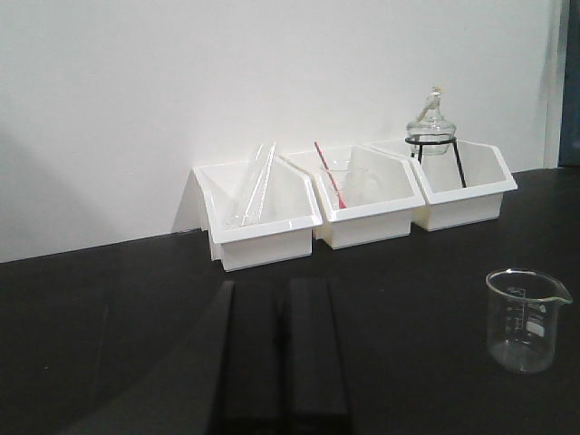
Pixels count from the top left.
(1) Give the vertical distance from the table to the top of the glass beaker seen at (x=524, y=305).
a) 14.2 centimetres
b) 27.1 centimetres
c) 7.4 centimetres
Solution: c
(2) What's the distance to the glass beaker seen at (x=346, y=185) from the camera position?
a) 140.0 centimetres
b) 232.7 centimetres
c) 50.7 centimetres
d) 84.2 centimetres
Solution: d
